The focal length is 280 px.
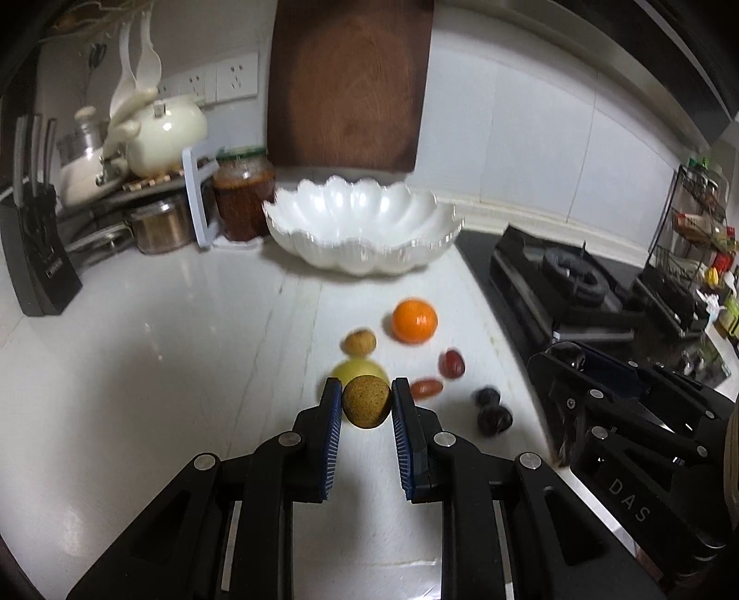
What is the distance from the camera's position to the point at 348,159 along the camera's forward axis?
451 millimetres

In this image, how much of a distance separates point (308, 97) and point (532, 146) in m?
0.45

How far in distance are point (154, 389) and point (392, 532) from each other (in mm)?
235

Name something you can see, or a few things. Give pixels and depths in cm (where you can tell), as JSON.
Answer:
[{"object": "white scalloped bowl", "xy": [363, 231], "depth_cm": 45.9}, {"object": "cream teapot", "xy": [164, 134], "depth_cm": 28.8}, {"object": "chili jar", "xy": [243, 196], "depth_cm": 36.5}, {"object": "knife block", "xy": [33, 259]}, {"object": "wooden board", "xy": [351, 83], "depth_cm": 36.1}, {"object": "small brown fruit", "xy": [366, 400], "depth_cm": 10.9}]

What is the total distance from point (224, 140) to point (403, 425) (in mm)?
588

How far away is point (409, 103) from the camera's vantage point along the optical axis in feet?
1.25

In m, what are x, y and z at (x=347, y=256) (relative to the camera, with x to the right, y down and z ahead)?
(-0.020, -0.061, 0.300)

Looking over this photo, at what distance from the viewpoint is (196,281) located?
33.8 cm

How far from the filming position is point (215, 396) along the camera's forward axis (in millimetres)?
212

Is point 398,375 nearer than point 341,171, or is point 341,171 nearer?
point 398,375

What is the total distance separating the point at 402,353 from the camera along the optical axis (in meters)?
0.27

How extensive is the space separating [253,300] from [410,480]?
0.29 m

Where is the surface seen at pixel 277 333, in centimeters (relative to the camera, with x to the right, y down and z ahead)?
(-8.9, 2.0, 27.6)

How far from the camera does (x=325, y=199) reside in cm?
47.4

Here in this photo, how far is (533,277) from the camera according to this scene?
1.046 feet

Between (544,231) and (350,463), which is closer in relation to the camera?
(350,463)

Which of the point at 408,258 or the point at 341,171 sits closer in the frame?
the point at 408,258

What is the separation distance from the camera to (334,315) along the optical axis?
0.30 metres
